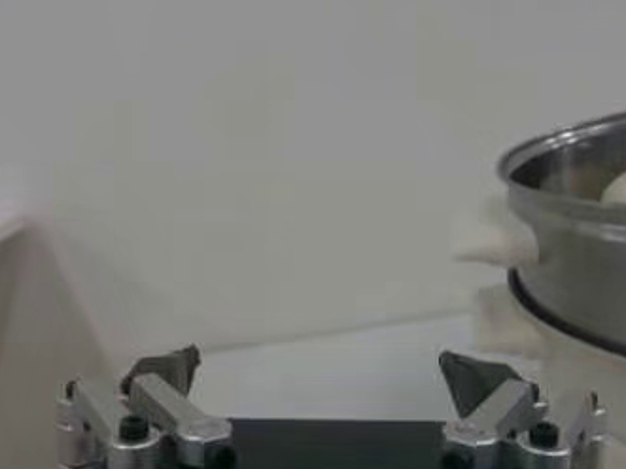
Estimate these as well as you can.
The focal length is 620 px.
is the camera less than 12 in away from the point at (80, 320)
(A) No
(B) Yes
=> A
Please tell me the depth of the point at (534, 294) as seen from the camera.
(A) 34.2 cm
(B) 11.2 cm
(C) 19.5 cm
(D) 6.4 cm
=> A
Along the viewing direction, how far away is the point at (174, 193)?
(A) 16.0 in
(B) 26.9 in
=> B
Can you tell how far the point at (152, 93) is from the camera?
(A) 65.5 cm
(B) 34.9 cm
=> A
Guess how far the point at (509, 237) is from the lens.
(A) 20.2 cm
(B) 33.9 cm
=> B
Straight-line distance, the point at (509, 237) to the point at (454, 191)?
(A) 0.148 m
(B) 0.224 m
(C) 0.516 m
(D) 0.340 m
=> D
